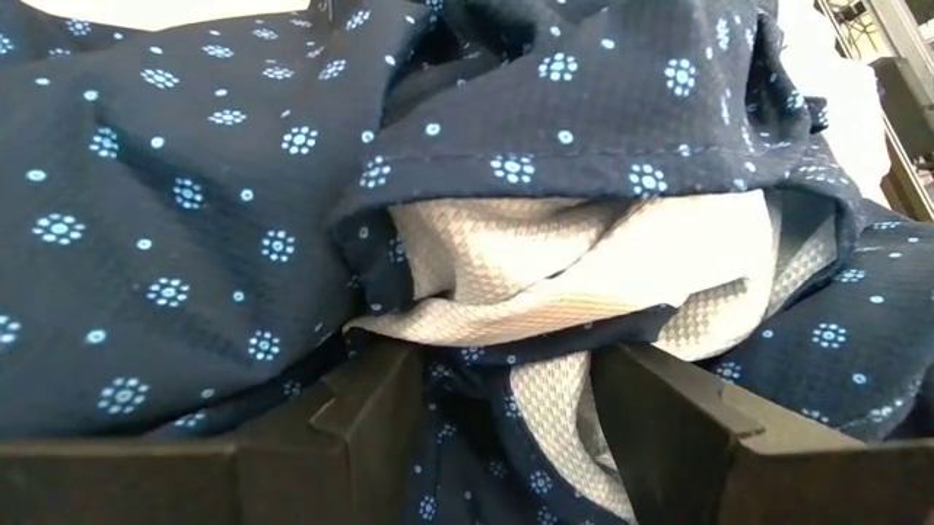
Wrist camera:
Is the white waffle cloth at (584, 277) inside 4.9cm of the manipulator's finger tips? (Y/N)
Y
